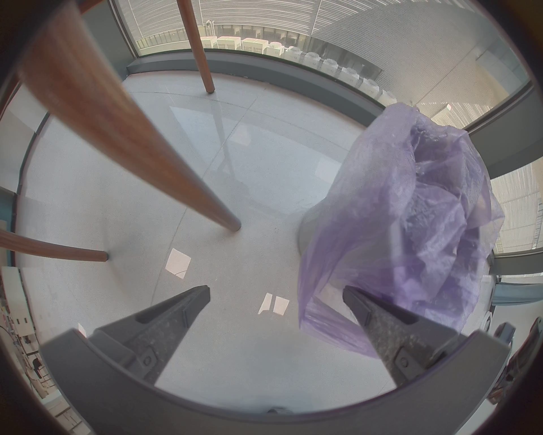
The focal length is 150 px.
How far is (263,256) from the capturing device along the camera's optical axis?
0.926 feet

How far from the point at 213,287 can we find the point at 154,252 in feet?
0.50

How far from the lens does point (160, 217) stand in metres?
0.28

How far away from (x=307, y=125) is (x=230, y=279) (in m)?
0.41

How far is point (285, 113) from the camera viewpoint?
0.34 meters

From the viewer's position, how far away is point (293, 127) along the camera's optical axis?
33.6cm

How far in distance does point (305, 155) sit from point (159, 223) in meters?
0.36

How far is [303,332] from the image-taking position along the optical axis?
0.857 feet

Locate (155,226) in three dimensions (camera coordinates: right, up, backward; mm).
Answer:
(-253, -19, -271)

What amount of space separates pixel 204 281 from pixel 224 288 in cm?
4.3

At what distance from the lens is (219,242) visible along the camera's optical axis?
0.916 feet

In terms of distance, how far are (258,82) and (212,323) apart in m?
0.65

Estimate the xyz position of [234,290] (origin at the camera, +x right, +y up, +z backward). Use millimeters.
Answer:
(-71, -142, -266)

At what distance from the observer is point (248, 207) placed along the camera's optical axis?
0.968 ft

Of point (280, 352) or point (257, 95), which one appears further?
point (257, 95)

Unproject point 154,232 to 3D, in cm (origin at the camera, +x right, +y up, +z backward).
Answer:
(-25.4, -3.1, -26.9)

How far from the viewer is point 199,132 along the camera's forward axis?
1.033 feet

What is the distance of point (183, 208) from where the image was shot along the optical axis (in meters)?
0.28

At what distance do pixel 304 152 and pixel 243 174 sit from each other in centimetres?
15.1

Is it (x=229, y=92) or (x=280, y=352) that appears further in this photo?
(x=229, y=92)
